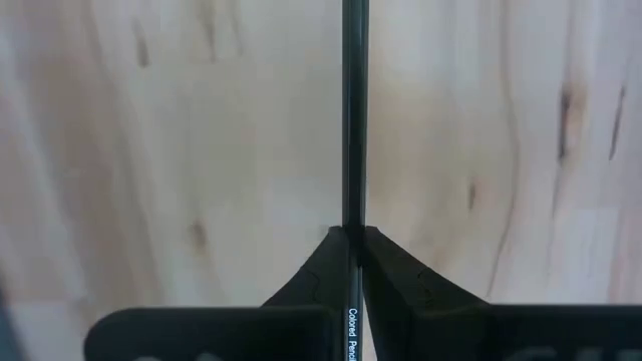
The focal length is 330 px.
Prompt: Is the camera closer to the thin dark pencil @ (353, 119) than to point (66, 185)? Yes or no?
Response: Yes.

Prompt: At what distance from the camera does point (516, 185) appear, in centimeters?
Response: Roughly 13.8 centimeters.

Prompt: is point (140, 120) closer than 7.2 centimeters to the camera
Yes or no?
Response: No.

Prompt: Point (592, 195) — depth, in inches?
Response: Roughly 5.4 inches.

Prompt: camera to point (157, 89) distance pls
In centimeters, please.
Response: Roughly 12.8 centimeters.

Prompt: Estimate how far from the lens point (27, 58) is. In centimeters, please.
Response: Roughly 12.5 centimeters.

